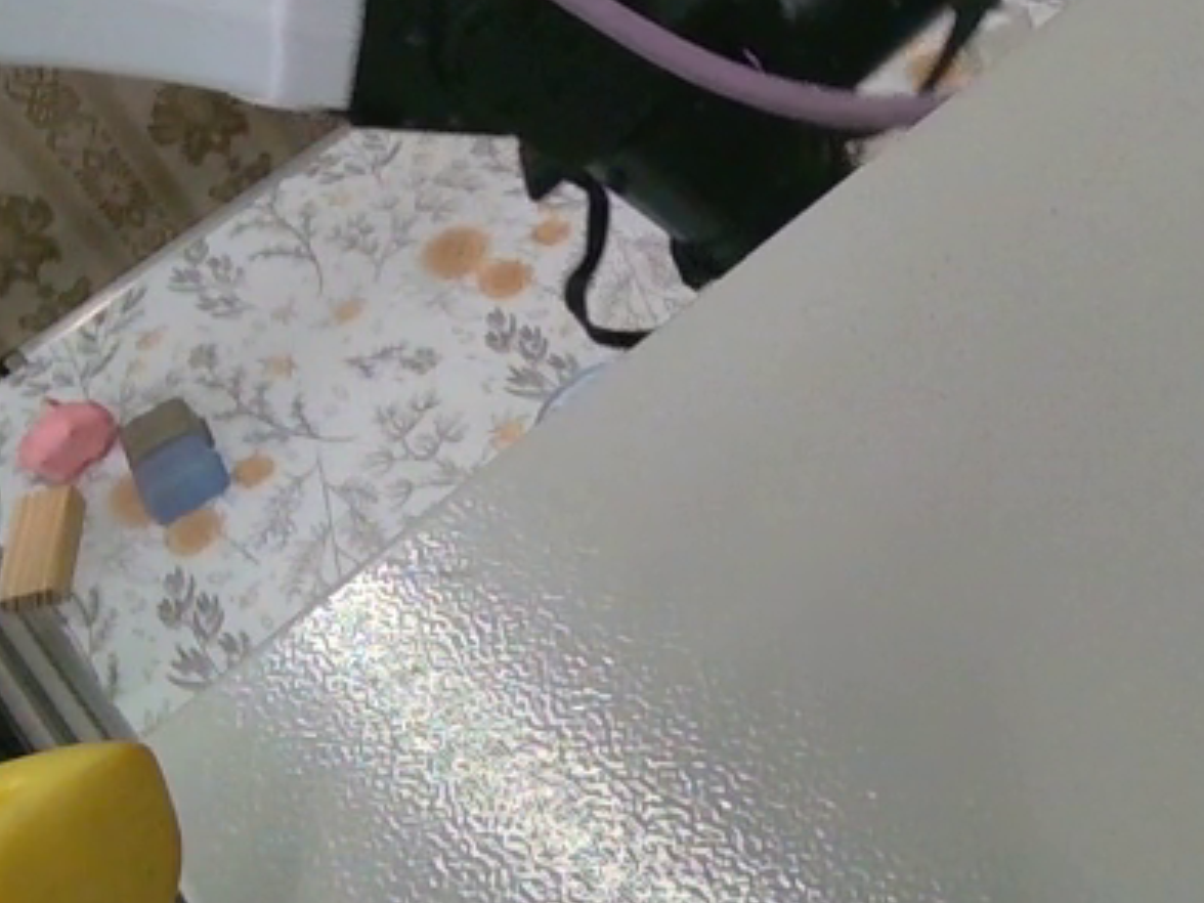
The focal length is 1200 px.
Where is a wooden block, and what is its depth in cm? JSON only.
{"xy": [41, 554], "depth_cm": 57.3}
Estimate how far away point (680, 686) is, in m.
0.13
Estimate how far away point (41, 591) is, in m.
0.56
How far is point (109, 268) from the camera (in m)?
0.78
